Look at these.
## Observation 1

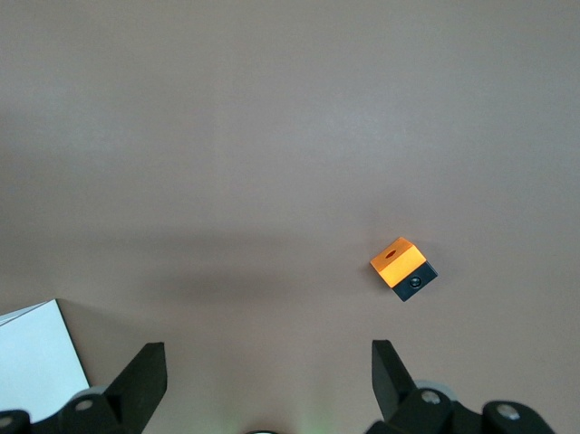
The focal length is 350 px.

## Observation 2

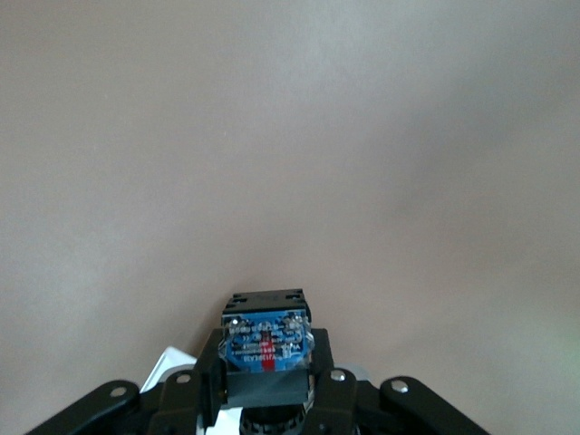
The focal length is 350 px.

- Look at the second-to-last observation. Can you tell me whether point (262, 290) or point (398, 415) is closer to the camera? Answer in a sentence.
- Point (398, 415) is closest.
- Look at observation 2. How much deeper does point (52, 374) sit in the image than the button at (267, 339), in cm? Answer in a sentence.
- I'd say 28.5 centimetres.
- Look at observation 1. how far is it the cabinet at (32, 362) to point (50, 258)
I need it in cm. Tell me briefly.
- Somewhere around 18.3 centimetres.
